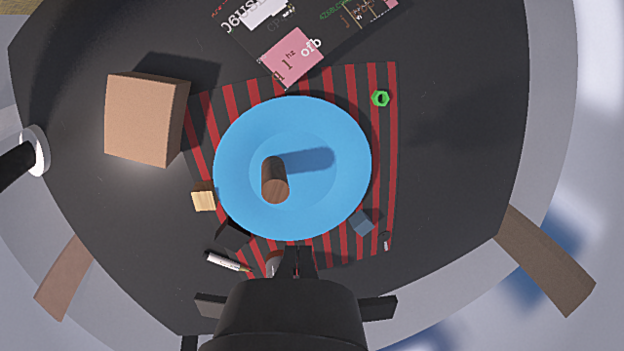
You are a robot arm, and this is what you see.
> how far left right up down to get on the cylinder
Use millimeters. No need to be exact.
27 mm to the left, 27 mm up
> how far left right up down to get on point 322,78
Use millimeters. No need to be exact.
23 mm to the right, 134 mm up
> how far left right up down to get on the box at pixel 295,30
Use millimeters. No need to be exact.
5 mm to the left, 175 mm up
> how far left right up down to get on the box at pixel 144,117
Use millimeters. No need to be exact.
162 mm to the left, 100 mm up
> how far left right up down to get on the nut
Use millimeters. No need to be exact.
104 mm to the right, 111 mm up
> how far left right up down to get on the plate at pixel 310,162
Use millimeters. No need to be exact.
9 mm to the right, 29 mm up
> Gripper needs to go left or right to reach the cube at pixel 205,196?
left
